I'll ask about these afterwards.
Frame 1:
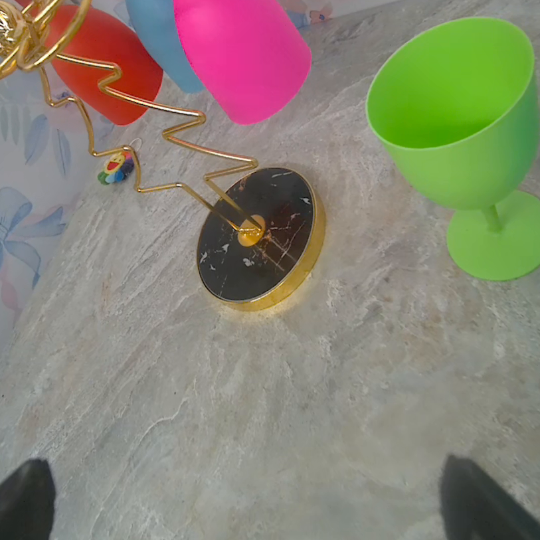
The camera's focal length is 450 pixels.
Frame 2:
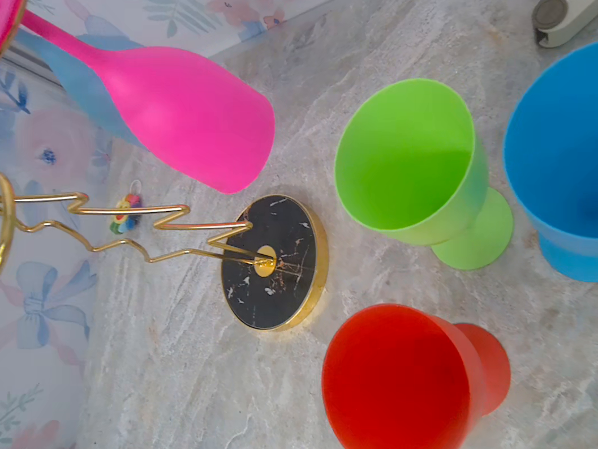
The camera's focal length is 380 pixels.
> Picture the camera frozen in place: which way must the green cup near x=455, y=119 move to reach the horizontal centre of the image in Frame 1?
left
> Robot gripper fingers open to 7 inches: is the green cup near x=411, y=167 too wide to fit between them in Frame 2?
no
